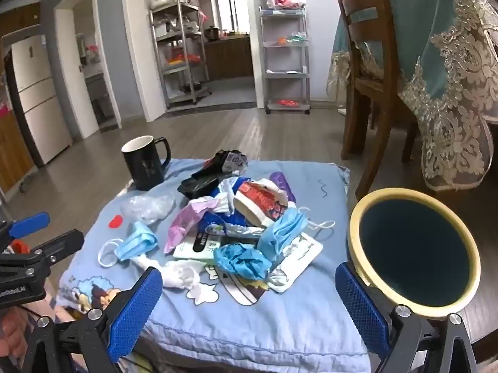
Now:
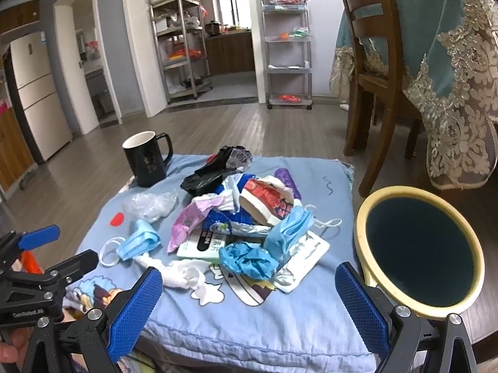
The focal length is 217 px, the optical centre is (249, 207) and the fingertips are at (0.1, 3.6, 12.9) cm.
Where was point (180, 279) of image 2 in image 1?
[176, 279]
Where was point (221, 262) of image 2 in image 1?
[216, 263]
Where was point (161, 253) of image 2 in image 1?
[158, 254]
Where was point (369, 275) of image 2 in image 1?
[362, 275]
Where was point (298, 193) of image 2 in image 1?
[293, 196]
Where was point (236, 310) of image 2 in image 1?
[229, 310]
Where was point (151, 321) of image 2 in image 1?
[148, 320]
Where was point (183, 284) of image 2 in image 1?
[178, 284]
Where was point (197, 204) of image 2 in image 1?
[193, 206]
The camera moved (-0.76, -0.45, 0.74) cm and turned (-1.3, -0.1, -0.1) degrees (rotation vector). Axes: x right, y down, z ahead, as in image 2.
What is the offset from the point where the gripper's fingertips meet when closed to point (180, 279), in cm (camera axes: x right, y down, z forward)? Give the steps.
Match in image 1: (176, 279)
Lens distortion: small
Without the rotation = (176, 279) rotated by (1.3, 0.1, 0.1) degrees = (177, 273)
Shift in y = 273 - 279 = -6 px, too small to triangulate
Depth by eye ~ 26.7 cm
Right of the camera ~ -9.2 cm
Down from the camera ~ 9.6 cm
From the fingertips = (right, down, depth) - fingertips = (-9.2, 9.6, 26.7) - (0.1, 3.6, 12.9) = (-9.3, 6.0, 13.8) cm
Between the fingers? no
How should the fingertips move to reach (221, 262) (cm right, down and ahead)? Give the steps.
Match in image 1: (216, 263)
Lens distortion: small
Without the rotation = (216, 263) rotated by (1.3, 0.1, 0.1) degrees = (216, 258)
Shift in x = 216 - 221 = -5 px, too small to triangulate
Depth by eye ~ 27.9 cm
Right of the camera ~ -3.7 cm
Down from the camera ~ 7.4 cm
From the fingertips = (right, down, depth) - fingertips = (-3.7, 7.4, 27.9) - (0.1, 3.6, 12.9) = (-3.8, 3.8, 15.0) cm
Between the fingers? no
